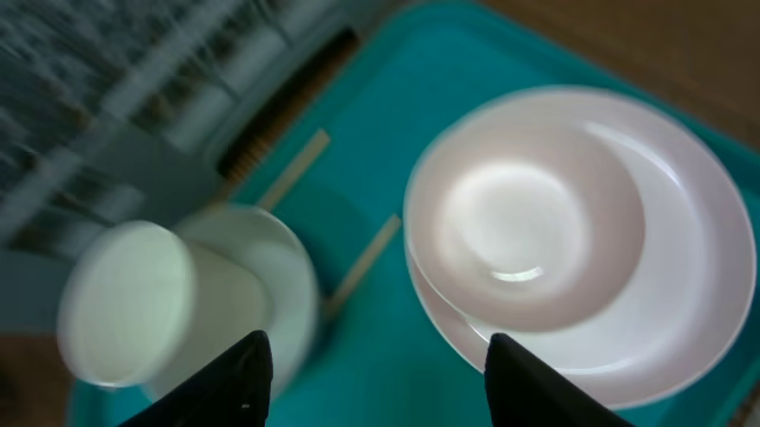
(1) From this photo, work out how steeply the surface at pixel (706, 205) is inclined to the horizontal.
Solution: 37 deg.
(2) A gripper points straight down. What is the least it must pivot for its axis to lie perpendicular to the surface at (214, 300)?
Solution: 89 deg.
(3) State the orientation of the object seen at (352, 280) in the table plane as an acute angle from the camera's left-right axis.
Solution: 54 deg.
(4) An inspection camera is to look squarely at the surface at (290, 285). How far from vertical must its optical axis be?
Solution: 10 deg.
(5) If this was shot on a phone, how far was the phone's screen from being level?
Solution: 17 deg.
